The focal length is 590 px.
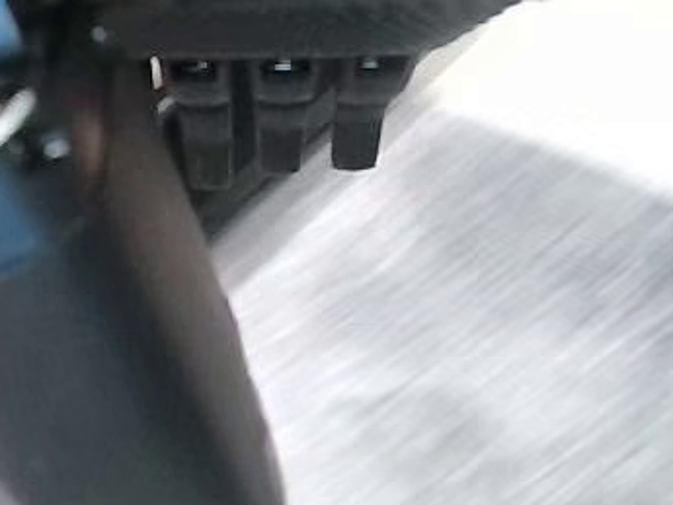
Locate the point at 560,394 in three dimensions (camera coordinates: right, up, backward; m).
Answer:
(0.171, -0.111, -0.511)

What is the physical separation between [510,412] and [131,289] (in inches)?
19.46

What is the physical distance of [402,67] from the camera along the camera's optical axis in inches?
4.17

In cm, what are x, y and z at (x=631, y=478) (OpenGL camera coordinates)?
(20.4, -16.0, -47.3)

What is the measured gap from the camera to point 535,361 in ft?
1.729

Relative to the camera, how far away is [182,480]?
7.5 centimetres

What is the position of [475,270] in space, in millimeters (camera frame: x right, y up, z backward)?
(123, -15, -581)

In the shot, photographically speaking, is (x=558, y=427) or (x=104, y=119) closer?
(x=104, y=119)

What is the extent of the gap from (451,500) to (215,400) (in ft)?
1.518

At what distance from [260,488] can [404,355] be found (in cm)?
47.5

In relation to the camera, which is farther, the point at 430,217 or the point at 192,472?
the point at 430,217

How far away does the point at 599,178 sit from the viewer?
597 millimetres

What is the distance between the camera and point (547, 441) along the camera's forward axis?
497mm

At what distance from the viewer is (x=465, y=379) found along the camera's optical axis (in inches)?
21.03

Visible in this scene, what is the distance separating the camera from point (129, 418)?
0.066 m

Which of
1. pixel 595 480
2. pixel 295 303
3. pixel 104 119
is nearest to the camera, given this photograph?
pixel 104 119

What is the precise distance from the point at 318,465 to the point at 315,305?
0.502ft

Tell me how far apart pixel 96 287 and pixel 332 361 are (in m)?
0.522

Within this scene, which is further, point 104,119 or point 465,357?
point 465,357

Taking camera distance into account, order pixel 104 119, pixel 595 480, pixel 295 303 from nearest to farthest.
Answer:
pixel 104 119, pixel 595 480, pixel 295 303

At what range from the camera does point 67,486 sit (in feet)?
0.225

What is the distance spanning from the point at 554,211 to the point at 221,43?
566 millimetres

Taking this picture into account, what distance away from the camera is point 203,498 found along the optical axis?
7.9 cm
